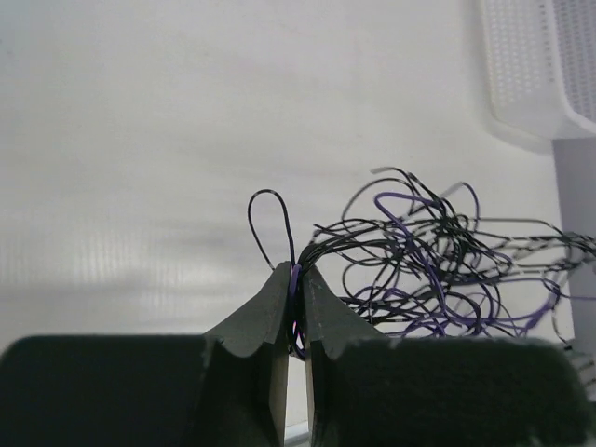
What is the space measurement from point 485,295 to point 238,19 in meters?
0.44

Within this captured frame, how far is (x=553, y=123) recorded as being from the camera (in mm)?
491

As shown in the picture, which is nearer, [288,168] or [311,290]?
[311,290]

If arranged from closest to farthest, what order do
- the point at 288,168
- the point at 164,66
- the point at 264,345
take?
the point at 264,345 → the point at 164,66 → the point at 288,168

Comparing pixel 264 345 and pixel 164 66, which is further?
pixel 164 66

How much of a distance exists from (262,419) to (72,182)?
0.734 ft

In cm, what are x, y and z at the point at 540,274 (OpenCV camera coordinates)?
(41.6, 6.5, 57.5)

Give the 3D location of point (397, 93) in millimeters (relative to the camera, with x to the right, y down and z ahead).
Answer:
(131, -167, 423)

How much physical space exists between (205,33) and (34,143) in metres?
0.16

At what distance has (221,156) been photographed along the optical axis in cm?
29.2

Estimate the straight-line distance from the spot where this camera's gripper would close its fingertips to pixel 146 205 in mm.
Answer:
150

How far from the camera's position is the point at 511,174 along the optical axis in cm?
55.8

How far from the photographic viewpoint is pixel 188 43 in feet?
0.95

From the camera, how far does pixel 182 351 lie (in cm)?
3.4

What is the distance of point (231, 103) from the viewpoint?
11.91 inches

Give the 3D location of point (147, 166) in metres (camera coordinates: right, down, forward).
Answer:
(-0.100, -0.049, 0.260)

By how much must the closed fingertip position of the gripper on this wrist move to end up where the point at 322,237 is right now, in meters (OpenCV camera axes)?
(0.034, -0.013, 0.188)

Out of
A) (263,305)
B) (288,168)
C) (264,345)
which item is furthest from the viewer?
(288,168)

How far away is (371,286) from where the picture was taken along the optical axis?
0.36 metres

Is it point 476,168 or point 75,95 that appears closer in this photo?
point 75,95

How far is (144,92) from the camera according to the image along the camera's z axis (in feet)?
0.87

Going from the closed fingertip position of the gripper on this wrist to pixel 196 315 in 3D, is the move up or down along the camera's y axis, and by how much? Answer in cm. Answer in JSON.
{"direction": "down", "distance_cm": 4.3}

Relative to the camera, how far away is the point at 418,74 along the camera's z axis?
0.45m

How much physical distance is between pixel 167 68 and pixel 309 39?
0.16m

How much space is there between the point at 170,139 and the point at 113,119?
40 mm

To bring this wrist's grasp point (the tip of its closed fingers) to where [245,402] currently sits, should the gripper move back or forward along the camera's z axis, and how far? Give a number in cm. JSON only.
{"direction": "back", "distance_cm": 9.7}

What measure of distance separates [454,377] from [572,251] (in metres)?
0.83
